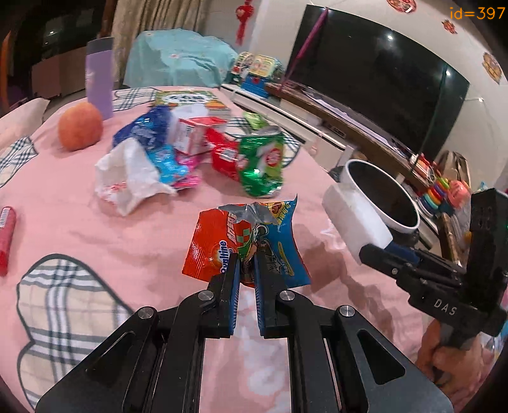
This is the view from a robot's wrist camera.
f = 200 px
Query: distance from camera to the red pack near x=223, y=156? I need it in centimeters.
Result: Around 23.6 cm.
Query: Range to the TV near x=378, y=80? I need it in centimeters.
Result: Around 80.0 cm.
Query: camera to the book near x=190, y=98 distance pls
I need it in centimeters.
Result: Around 40.2 cm.
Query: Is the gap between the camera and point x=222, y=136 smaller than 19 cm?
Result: No.
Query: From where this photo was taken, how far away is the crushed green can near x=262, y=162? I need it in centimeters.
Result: Around 23.8 cm.
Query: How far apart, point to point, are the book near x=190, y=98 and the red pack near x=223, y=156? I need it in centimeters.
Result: Around 27.6 cm.
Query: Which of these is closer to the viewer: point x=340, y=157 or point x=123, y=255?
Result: Point x=123, y=255.
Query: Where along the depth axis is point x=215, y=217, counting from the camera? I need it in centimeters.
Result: Around 12.3 cm.
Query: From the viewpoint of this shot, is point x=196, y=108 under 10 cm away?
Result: No.
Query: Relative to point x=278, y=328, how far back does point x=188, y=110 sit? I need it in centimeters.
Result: Around 21.2 cm.
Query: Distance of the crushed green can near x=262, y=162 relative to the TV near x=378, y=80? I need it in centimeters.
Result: Around 123.1 cm.
